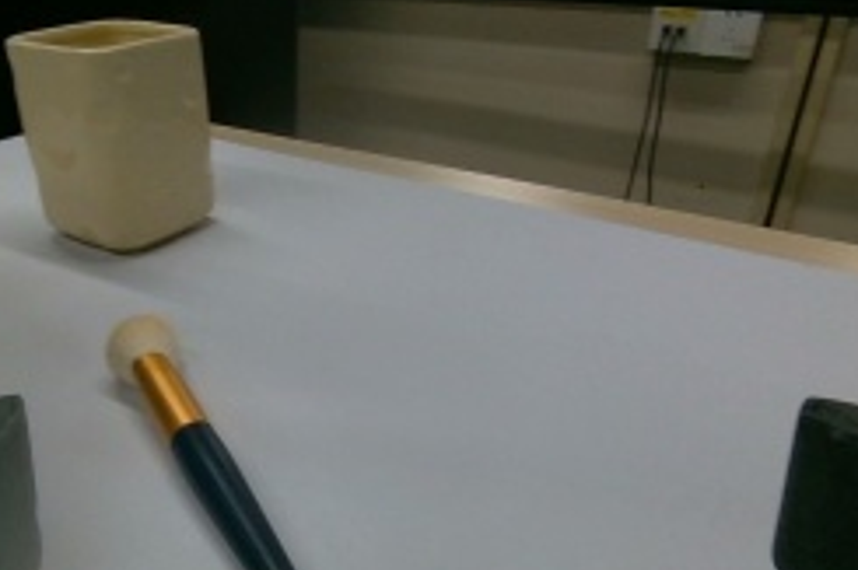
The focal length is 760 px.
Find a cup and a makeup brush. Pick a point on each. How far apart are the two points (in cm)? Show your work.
Cup: pixel (106, 75), depth ≈ 36.8 cm
Makeup brush: pixel (141, 340), depth ≈ 29.3 cm
Offset in the image plane ≈ 13.7 cm
Depth offset = 36.8 − 29.3 = 7.5 cm
Total distance = √(offset in the image plane² + depth offset²) = √(13.7² + 7.5²) = 15.6 cm
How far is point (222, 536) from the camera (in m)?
0.229
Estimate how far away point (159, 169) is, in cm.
41.0
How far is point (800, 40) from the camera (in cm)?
123.2
